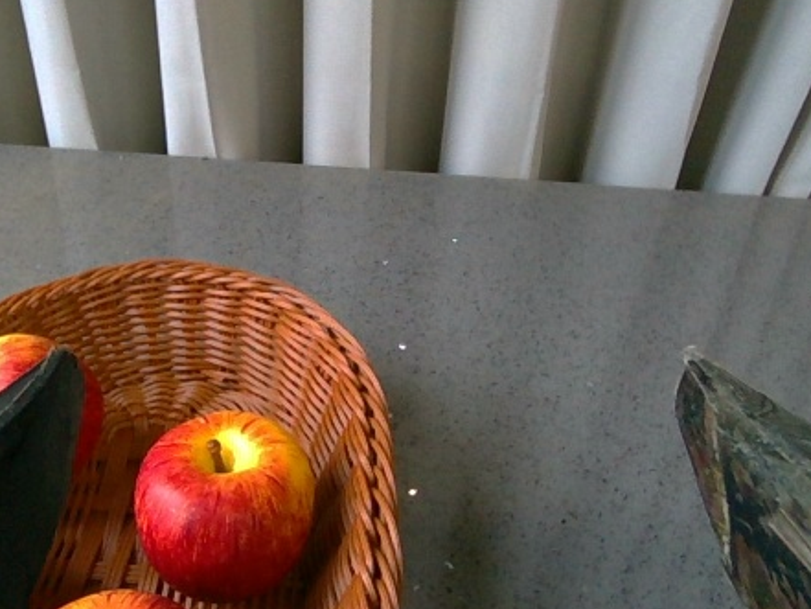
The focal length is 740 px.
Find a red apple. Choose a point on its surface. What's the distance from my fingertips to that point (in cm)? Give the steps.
Where the fingertips would meet: pixel (370, 374), depth: about 10.2 cm
Red apple: pixel (227, 482), depth: about 27.9 cm
Forward = object depth - fingertip depth = 27.9 - 10.2 = 17.7 cm
Right of the fingertips: about -3.9 cm
Down from the fingertips: about 7.9 cm
Straight-line distance = sqrt(forward^2 + right^2 + down^2) = sqrt(17.7^2 + (-3.9)^2 + 7.9^2) = 19.8 cm
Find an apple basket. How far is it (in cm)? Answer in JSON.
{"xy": [182, 339], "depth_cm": 43.1}
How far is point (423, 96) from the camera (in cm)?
67.9
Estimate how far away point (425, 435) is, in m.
0.417
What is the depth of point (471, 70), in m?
0.641
